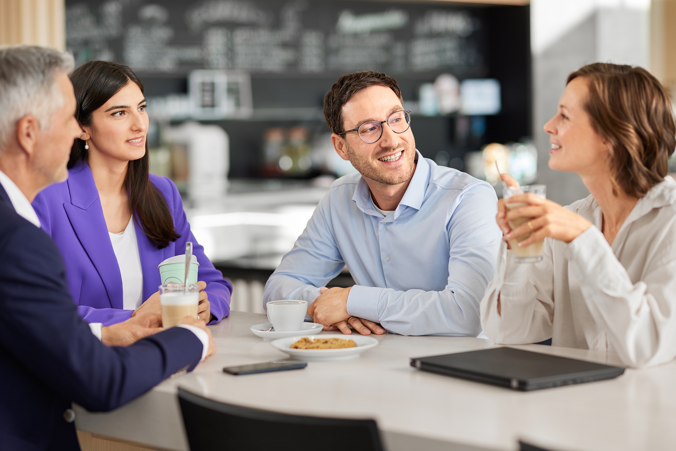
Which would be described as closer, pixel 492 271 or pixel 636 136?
pixel 636 136

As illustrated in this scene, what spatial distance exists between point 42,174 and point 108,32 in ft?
15.5

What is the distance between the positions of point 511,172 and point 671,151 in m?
4.74

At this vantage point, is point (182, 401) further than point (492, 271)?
No

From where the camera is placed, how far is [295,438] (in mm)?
911

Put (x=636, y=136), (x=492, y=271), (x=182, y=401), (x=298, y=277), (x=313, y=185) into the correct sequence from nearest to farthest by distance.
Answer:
(x=182, y=401) → (x=636, y=136) → (x=492, y=271) → (x=298, y=277) → (x=313, y=185)

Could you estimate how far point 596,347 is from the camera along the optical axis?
1.55m

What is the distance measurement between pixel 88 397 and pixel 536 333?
96cm

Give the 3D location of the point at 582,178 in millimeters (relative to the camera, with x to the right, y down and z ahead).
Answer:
(556, -108, 1597)

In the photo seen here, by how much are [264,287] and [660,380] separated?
1.77m

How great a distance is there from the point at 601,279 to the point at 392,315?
52cm

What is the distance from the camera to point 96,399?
1.16 m

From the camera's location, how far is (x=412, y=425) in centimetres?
103

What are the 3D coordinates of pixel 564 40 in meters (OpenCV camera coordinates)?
(1.22, -0.99, 3.77)

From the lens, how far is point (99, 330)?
1.43m

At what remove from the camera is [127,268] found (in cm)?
204

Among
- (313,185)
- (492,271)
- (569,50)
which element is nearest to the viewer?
(492,271)

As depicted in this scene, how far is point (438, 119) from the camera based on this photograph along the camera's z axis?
24.0 feet

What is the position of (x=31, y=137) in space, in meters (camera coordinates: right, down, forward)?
(-0.54, -0.15, 1.23)

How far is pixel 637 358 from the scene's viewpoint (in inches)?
51.7

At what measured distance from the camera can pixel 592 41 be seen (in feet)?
12.1

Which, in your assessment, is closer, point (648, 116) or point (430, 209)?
point (648, 116)

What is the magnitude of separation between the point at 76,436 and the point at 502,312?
907 millimetres
